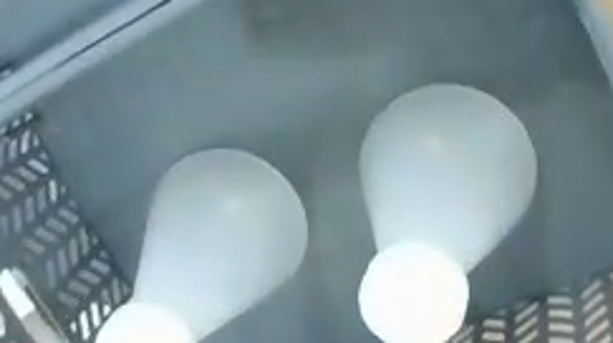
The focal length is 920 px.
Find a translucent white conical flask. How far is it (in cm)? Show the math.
Location: (223, 240)
Opposite edges: (147, 226), (234, 317)
Span in pixels = √((234 - 147)² + (317 - 226)²) = 126 px
Real span ≈ 5.9 cm
Depth = focal length × real span / span in pixels = 920 × 5.9 / 126 = 43.1 cm
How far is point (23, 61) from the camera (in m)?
0.48
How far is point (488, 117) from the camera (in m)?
0.39
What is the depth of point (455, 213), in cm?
35.4
